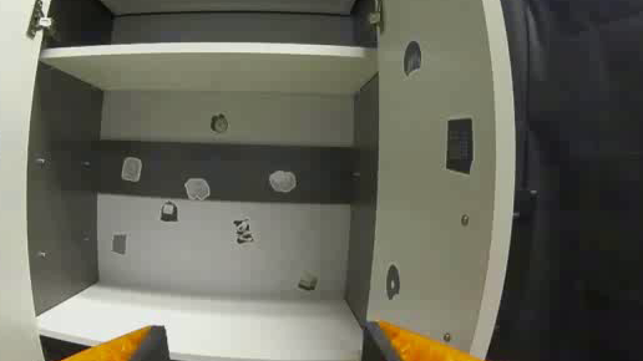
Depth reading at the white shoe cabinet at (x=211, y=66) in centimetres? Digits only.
52.6
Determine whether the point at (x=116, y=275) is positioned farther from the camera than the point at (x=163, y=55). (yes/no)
yes
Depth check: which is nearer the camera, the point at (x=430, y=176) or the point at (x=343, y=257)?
point at (x=430, y=176)
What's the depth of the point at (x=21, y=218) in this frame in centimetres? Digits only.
39.7
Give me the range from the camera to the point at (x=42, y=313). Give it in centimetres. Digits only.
48.3
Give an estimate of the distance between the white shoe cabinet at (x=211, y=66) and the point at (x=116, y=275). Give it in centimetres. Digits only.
50.9
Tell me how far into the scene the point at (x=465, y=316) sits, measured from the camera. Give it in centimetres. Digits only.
25.4
